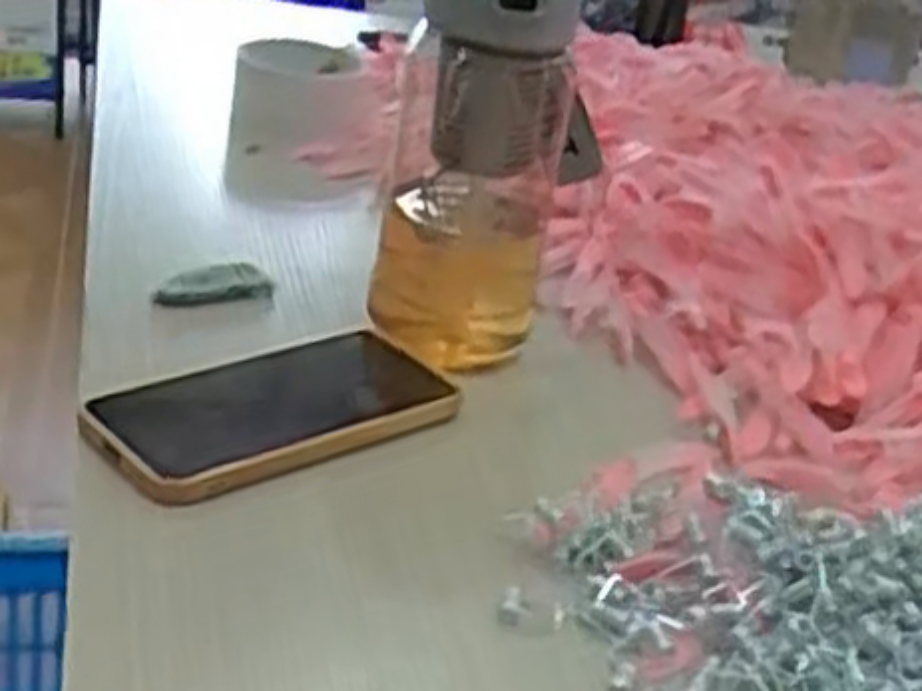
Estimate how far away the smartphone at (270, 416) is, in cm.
59.8
